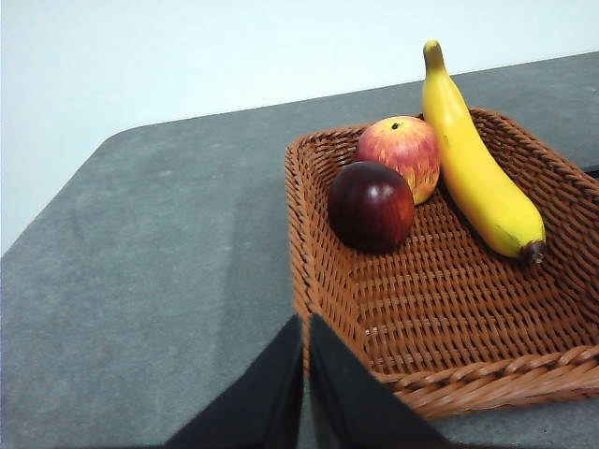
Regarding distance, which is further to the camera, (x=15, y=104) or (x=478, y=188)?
(x=15, y=104)

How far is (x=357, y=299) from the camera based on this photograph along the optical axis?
0.941 ft

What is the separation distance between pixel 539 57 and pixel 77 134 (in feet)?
2.523

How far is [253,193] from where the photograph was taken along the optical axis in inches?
17.89

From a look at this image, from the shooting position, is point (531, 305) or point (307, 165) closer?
point (531, 305)

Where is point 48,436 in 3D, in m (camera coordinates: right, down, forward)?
(-0.147, 0.121, 0.242)

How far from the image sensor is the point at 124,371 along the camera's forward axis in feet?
0.899

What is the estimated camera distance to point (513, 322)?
0.255 meters

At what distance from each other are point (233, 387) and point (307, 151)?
321mm

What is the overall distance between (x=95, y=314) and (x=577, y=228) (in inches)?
13.39

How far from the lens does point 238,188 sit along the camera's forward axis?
467 millimetres

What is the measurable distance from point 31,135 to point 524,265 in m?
0.738

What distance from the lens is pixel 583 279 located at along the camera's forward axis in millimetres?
256

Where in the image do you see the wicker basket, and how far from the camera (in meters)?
[448,374], 0.183 meters

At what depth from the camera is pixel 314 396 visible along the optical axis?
107 millimetres

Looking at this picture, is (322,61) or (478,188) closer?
(478,188)

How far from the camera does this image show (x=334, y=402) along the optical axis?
0.079 m

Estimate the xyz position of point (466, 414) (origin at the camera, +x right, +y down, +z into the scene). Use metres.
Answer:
(0.082, 0.098, 0.219)
